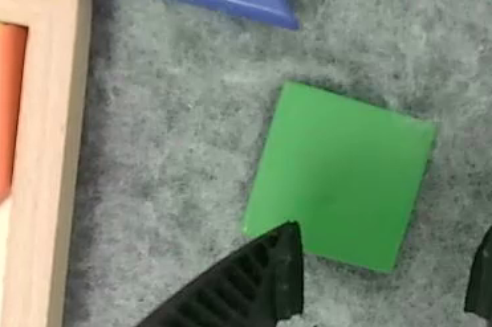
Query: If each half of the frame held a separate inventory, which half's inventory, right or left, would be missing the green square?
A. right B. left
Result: B
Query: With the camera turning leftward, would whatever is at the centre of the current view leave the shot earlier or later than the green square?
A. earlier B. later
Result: B
